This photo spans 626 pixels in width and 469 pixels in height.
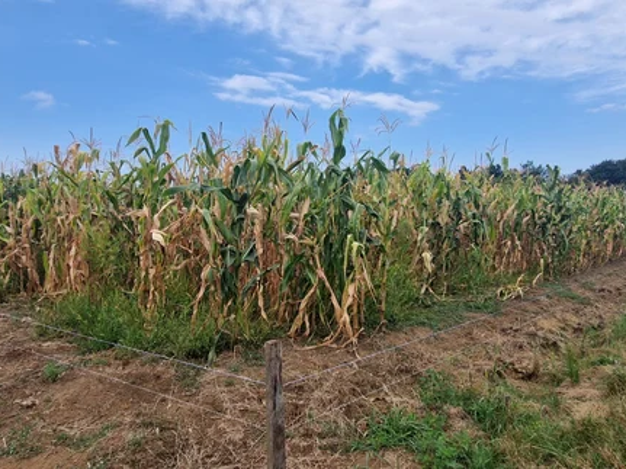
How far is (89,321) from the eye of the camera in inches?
167

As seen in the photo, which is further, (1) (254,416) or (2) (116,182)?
(2) (116,182)

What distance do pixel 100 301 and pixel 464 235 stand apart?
170 inches

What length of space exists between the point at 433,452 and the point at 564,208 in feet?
21.6

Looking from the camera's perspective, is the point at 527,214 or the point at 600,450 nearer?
the point at 600,450

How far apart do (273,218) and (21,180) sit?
192 inches

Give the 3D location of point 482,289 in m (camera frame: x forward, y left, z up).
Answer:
(6.23, -2.13, -0.69)

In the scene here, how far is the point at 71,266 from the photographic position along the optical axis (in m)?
4.72

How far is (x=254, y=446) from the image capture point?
256cm

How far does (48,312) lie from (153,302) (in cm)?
116

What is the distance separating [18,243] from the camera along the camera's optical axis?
18.8 feet

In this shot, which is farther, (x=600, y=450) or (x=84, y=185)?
(x=84, y=185)

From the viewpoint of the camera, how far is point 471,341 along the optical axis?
14.1 ft

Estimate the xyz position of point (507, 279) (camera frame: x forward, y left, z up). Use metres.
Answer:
(6.71, -2.63, -0.61)

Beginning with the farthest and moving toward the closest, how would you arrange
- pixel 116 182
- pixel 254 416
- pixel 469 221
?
pixel 469 221, pixel 116 182, pixel 254 416

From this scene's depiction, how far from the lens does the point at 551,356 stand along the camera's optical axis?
3.87 m

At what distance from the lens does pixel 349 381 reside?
3.25m

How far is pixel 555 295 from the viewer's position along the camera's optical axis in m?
6.42

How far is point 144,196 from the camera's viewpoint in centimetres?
469

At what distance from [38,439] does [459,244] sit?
503 cm

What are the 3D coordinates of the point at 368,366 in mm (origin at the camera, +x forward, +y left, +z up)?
(3536, -391, -936)

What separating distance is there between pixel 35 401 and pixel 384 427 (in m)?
2.10

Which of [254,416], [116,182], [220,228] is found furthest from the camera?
[116,182]
